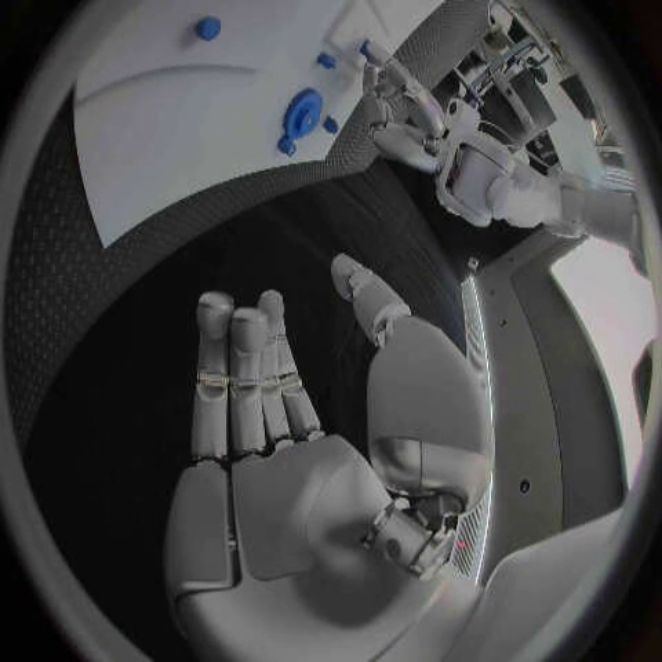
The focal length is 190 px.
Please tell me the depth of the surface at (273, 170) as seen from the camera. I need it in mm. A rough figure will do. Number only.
248

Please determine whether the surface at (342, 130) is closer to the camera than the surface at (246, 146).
no

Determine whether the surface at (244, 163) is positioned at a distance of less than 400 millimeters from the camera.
yes

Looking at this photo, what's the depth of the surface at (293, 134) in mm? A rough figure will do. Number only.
186

